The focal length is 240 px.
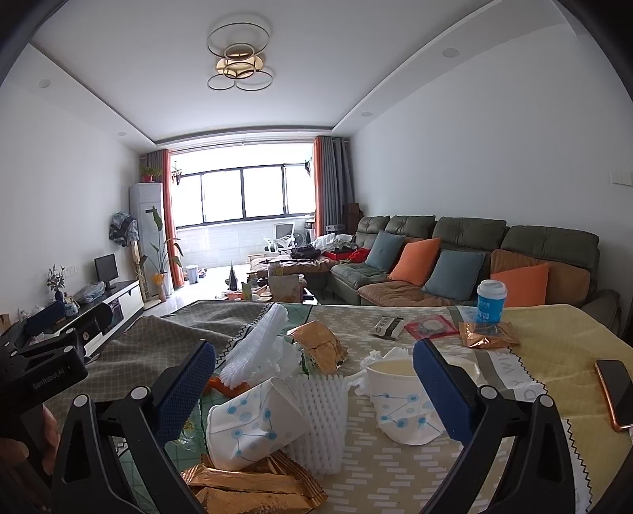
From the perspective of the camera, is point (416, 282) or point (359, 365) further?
point (416, 282)

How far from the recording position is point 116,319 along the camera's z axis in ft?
5.718

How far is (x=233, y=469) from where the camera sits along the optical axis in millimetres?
114

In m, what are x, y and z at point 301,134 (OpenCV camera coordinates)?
(-0.180, -2.149, 3.348)

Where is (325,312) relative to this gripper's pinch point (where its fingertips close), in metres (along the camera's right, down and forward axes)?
(0.021, 0.037, 0.312)

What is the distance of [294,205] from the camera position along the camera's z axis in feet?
16.158

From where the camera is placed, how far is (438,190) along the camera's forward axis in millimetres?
1904

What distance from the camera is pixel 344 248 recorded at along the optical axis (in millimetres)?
2879

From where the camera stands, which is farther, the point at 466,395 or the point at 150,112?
the point at 150,112

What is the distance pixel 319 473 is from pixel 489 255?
152.5cm

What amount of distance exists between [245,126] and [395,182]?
2.228 meters

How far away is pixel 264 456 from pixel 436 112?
2544 mm

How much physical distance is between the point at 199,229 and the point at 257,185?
1.478 metres

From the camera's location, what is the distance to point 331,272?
238.4 cm

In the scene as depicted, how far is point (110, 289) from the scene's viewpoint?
6.315 feet

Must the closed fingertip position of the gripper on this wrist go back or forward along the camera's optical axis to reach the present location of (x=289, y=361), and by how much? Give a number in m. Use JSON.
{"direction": "forward", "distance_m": 0.116}

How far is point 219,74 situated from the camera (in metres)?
1.491

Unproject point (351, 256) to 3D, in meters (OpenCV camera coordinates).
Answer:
(0.412, -0.170, 2.550)

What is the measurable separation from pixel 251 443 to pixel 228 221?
4915mm

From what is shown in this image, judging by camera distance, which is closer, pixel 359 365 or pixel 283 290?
pixel 359 365

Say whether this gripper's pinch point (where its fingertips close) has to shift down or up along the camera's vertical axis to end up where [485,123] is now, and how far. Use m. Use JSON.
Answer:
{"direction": "up", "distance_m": 1.155}

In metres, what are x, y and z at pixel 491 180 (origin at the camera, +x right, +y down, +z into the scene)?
(1.291, -0.666, 1.308)

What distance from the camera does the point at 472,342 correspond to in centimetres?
28.6

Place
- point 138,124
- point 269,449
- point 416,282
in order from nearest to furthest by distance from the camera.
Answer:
point 269,449
point 416,282
point 138,124

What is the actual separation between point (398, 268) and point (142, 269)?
3035mm

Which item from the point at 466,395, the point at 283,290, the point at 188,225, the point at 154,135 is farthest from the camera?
the point at 188,225

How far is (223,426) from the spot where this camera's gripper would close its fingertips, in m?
0.101
